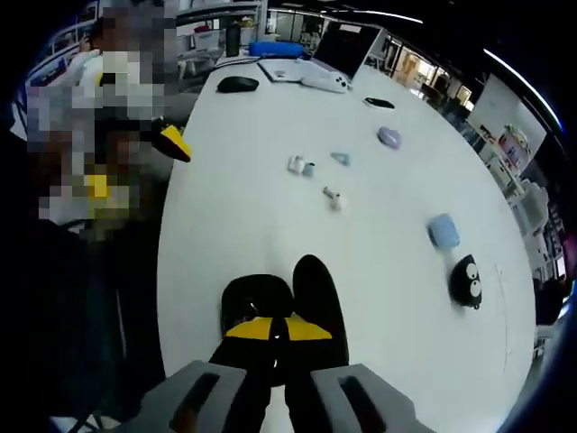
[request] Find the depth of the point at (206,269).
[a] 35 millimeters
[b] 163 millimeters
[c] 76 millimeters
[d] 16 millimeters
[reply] b
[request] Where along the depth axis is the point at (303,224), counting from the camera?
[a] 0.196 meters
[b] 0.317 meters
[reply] a
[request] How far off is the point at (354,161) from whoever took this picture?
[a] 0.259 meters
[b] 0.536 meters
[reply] a
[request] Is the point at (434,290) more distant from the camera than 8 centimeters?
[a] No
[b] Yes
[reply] b
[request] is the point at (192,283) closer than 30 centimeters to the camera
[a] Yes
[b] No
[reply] a
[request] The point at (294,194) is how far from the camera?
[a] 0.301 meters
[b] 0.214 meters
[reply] b
